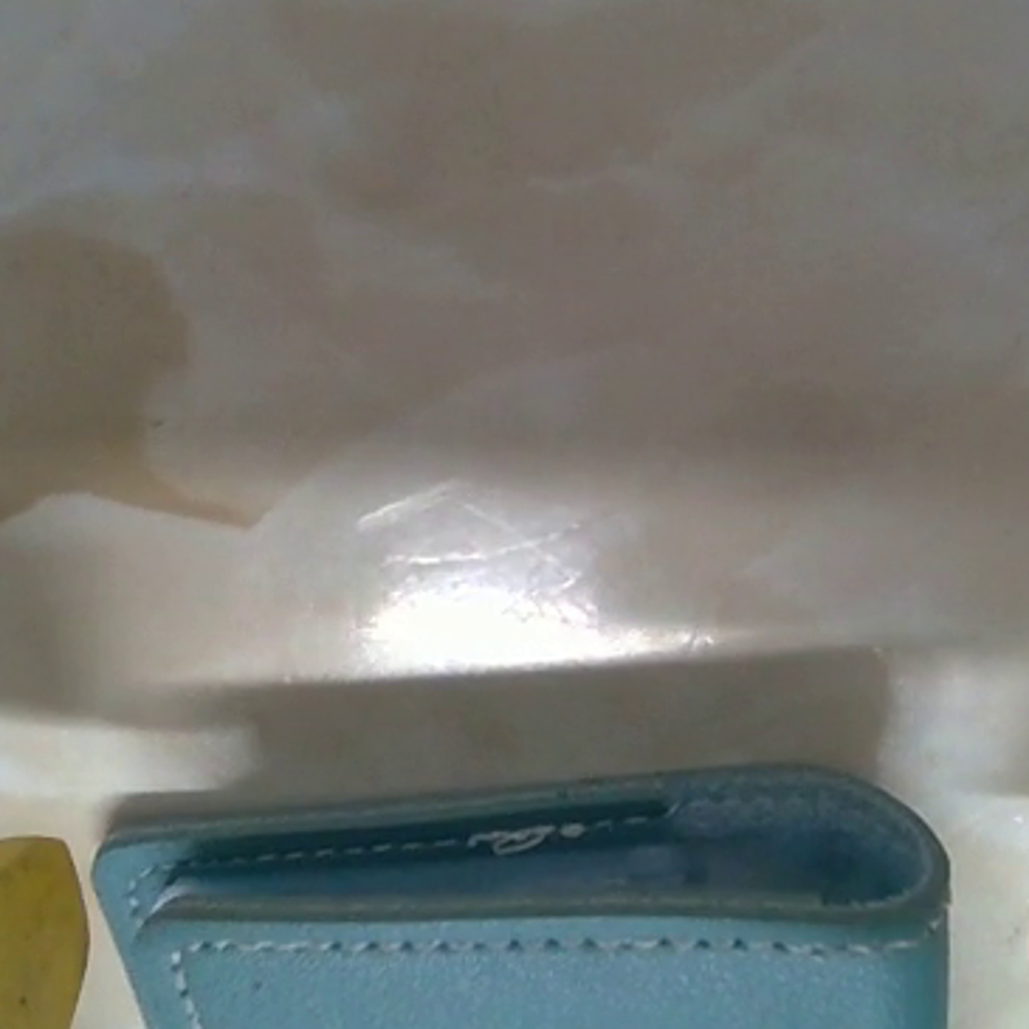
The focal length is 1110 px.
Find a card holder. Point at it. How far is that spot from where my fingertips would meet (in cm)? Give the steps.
Where the fingertips would meet: at (560, 890), depth ≈ 9.3 cm
Card holder: at (661, 954), depth ≈ 9.0 cm
Ahead = object depth - fingertip depth = 9.0 - 9.3 = -0.3 cm
Right of the fingertips ≈ 0.8 cm
Down from the fingertips ≈ 0.4 cm
Straight-line distance = sqrt(ahead^2 + right^2 + down^2) = sqrt((-0.3)^2 + 0.8^2 + 0.4^2) = 0.9 cm
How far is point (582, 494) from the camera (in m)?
0.093
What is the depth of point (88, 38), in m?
0.082
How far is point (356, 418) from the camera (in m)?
0.092
